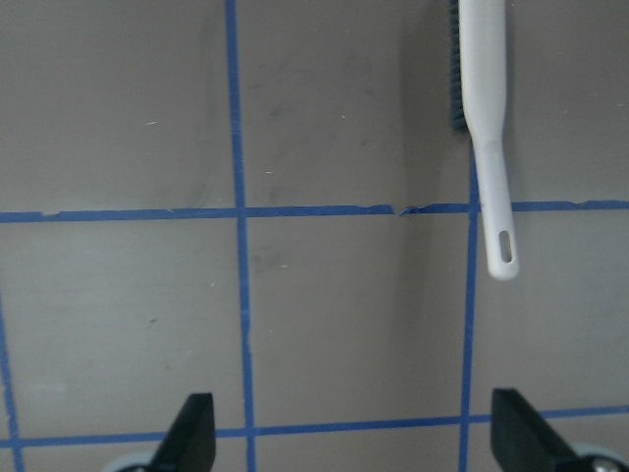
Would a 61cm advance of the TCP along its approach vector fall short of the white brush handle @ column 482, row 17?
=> No.
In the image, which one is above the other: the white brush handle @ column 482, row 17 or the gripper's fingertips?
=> The white brush handle @ column 482, row 17.
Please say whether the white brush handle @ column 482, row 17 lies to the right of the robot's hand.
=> Yes.
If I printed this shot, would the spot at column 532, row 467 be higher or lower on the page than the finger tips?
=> Lower.
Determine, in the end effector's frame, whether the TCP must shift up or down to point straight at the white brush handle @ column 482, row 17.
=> Up.
